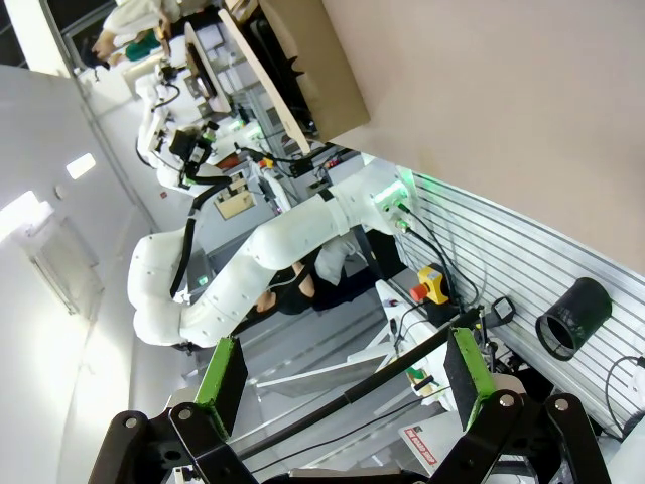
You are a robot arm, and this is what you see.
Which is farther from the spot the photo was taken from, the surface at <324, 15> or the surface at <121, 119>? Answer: The surface at <121, 119>
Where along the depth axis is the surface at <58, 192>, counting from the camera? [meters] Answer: Approx. 2.92 m
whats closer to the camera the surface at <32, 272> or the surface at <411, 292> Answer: The surface at <411, 292>
